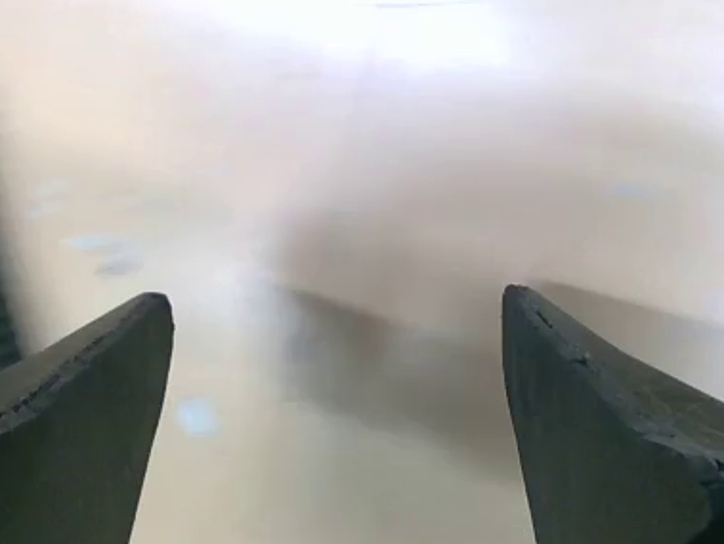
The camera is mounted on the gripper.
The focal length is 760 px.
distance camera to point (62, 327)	0.200 metres.
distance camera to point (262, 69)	0.167 metres.
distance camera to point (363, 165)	0.164 metres.
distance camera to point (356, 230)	0.168 metres.
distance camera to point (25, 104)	0.190 metres.
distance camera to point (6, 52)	0.188 metres.
